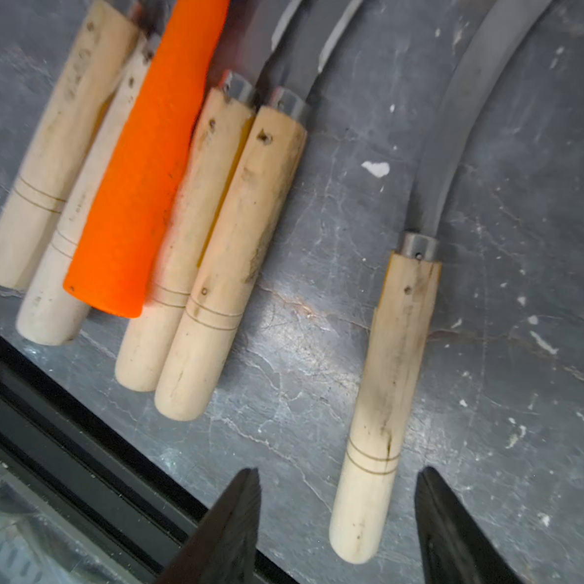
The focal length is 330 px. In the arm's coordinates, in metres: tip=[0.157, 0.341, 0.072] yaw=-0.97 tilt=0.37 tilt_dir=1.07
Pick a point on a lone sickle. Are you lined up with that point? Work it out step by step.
Lone sickle: at (391, 360)
Going straight down, the gripper lands at: (359, 414)
Gap right in the image ≈ 0.013 m
Gap up in the image ≈ 0.023 m
Image right, in the arm's axes = (cos(yaw), sin(yaw)) = (cos(-0.97), sin(-0.97)) = (0.565, -0.825)
Image up, in the arm's axes = (-sin(yaw), cos(yaw)) = (0.825, 0.565)
Move = gap right × image right + gap up × image up = 0.013 × (0.565, -0.825) + 0.023 × (0.825, 0.565) = (0.026, 0.002) m
Target = tip + move = (0.157, 0.341) + (0.026, 0.002) = (0.183, 0.343) m
Distance to move = √(0.026² + 0.002²) = 0.026 m
Lined up (within 0.02 m)? 0.026 ≥ 0.02, so no
